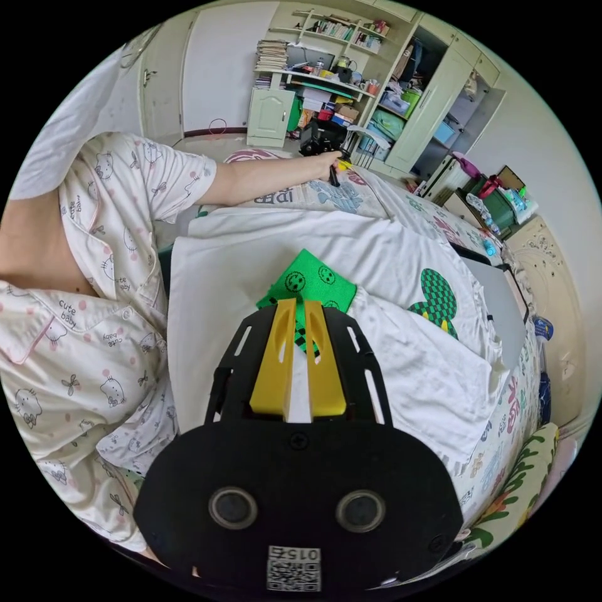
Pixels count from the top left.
What's the distance from my viewpoint to pixel (x=265, y=210) (cm)? Roughly is fine. Just the number. -> 32
How far away from the viewer does pixel (x=372, y=163) sit (cm)? Roughly is fine. Just the number. -> 190
How far does pixel (x=349, y=216) lie from the point of view of this shot (cm)? Roughly is fine. Just the number. -> 38
distance camera pixel (x=236, y=357)
(Unit: cm) Roughly is fine. Just the number. -> 8
From where this photo was taken, how far away is pixel (x=142, y=311) (cm)? Roughly is fine. Just the number. -> 22
What depth would a depth sensor at the camera report for pixel (x=303, y=171) (cm)? Roughly is fine. Just the number. -> 37
Depth reading at pixel (x=402, y=319) (cm)? Roughly is fine. Just the number. -> 27
